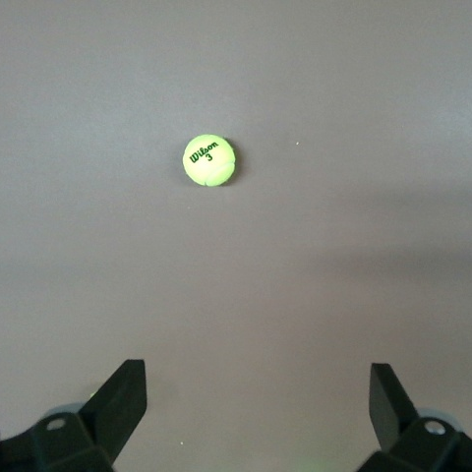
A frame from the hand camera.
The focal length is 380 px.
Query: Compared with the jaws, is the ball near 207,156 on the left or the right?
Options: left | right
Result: left
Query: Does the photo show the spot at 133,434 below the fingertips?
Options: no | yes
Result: yes
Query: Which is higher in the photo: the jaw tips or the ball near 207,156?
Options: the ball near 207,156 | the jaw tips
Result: the ball near 207,156
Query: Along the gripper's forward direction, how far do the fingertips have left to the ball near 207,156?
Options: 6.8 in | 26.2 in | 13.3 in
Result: 13.3 in
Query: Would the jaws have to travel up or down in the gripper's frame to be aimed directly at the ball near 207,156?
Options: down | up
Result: up
